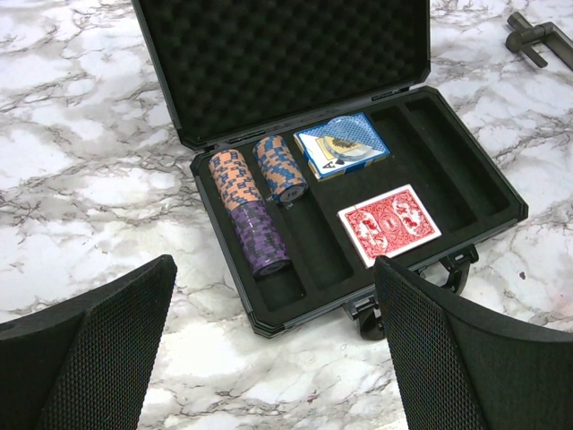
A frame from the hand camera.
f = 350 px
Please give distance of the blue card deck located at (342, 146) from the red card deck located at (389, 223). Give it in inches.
roughly 4 in

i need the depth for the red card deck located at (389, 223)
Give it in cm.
The depth is 36 cm.

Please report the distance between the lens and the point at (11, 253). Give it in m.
Maybe 0.38 m.

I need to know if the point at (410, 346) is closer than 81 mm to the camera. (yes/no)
no

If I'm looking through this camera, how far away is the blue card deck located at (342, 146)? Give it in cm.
Estimated at 39 cm.

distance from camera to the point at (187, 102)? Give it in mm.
It's 383 mm away.

